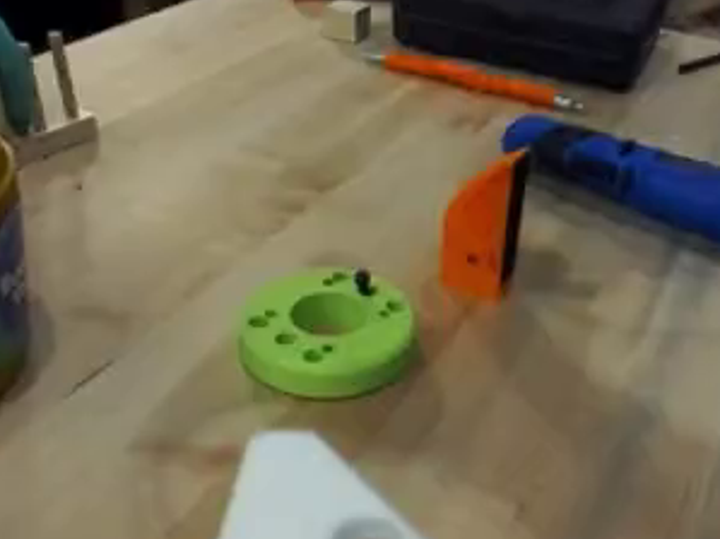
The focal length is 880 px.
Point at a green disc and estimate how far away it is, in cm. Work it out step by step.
Pixel: (328, 335)
Opposite edges: (242, 333), (415, 333)
Apparent span = 415 − 242 = 173 px
Real span ≈ 8.3 cm
Distance from the camera = focal length × real span ÷ apparent span = 880 × 8.3 ÷ 173 = 42.2 cm
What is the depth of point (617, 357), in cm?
46.4
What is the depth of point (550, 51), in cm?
77.4
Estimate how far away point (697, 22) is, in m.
1.018
